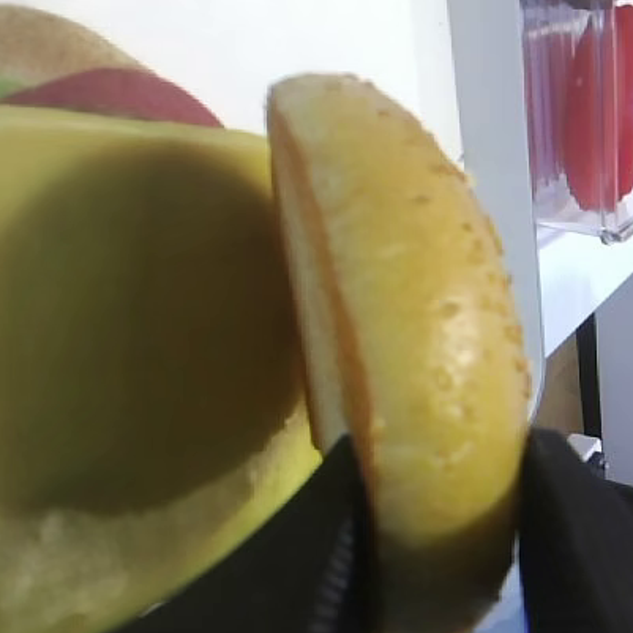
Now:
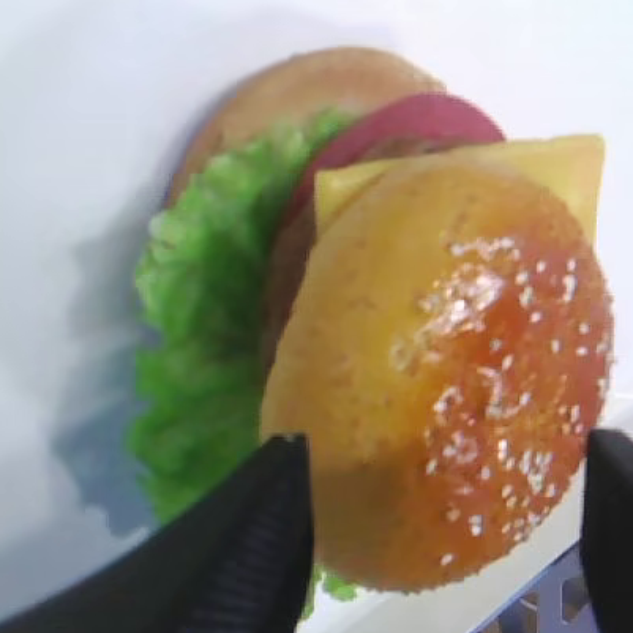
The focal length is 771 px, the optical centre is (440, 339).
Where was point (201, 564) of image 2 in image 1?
on the gripper
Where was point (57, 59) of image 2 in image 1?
out of view
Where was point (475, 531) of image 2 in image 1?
hidden
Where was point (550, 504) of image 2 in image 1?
hidden
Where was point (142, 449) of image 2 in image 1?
out of view
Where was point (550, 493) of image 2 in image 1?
hidden
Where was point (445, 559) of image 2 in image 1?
hidden
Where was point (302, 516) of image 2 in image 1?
on the gripper
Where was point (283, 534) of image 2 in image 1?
on the gripper
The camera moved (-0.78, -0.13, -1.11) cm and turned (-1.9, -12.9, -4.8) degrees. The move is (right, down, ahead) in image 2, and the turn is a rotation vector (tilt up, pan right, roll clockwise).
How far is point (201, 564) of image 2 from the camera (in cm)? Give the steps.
Same point in image 1: it moves with the camera, so can't triangulate
Depth ≈ 7.8 cm
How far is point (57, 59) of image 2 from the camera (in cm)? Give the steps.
Same point in image 1: out of view, so can't triangulate
Depth ≈ 14.8 cm
